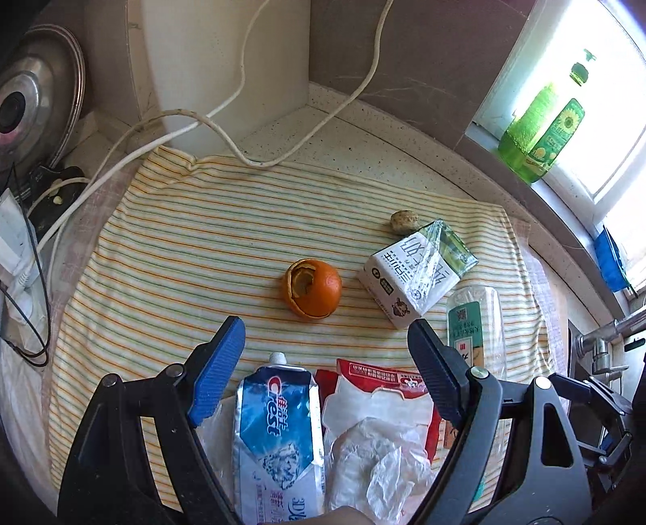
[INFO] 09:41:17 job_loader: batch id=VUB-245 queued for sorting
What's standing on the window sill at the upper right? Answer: A green pump bottle
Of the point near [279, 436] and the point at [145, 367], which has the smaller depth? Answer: the point near [279, 436]
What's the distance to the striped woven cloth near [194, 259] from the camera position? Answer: approx. 19.9 centimeters
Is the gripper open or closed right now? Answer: The gripper is open.
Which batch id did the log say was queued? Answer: The queued batch id was VUB-245.
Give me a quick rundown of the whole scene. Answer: It's a kitchen counter corner with a striped cloth spread out and some trash on it, including cartons, an orange peel, a clear bottle and crumpled packaging. A window with a green bottle on the sill is at the upper right, with a tap below it. A white cable runs across the top and a metal lid leans at the upper left.
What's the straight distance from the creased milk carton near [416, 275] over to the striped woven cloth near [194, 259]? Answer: approx. 18.8 centimeters
